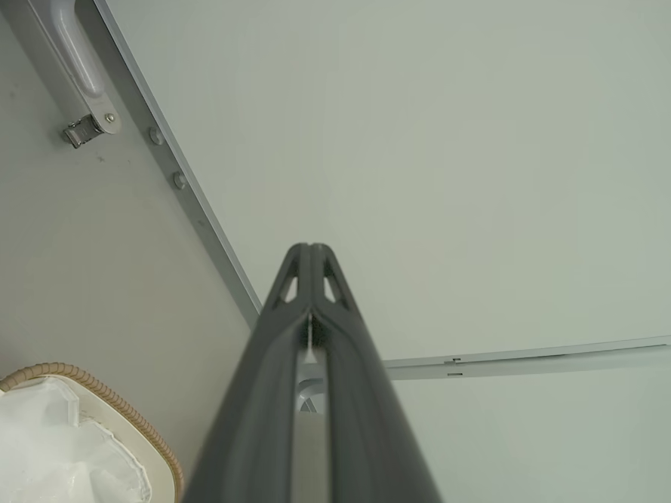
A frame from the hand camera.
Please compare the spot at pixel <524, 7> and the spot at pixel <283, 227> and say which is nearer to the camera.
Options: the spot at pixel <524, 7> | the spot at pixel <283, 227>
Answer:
the spot at pixel <524, 7>
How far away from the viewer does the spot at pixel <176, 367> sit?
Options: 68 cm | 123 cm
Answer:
68 cm
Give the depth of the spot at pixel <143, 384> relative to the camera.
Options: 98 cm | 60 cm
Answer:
60 cm
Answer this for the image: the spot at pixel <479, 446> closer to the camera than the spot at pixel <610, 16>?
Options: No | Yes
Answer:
No
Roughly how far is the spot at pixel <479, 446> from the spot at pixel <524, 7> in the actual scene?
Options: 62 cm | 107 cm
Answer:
107 cm
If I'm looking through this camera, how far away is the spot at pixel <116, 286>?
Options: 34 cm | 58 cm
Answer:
58 cm
